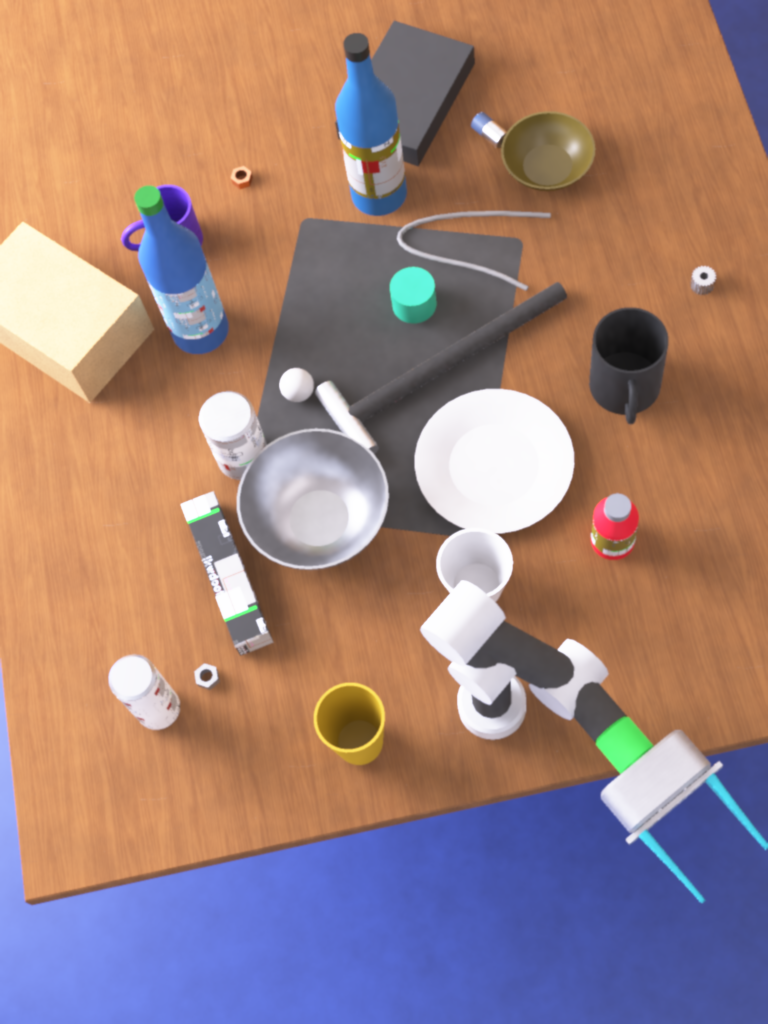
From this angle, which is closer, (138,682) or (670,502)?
(138,682)

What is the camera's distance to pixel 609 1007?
7.155ft

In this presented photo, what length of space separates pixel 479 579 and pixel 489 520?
0.074m

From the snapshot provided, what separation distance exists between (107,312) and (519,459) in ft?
1.814

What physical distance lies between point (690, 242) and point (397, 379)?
43.3 cm

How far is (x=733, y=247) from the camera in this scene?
6.394 ft

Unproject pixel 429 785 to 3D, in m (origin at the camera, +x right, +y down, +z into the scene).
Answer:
(0.052, 0.313, 1.709)

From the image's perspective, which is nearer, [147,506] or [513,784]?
[513,784]

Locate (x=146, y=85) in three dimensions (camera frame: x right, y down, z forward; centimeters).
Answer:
(-34.0, -61.1, 213.7)

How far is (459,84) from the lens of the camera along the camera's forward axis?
81.52 inches

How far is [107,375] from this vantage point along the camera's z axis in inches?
76.42

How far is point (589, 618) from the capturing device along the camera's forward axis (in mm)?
1770

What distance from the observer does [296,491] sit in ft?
6.103

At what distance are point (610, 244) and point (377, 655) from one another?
2.087ft

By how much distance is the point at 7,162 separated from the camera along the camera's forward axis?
2.106m

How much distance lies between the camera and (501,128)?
2.026 m
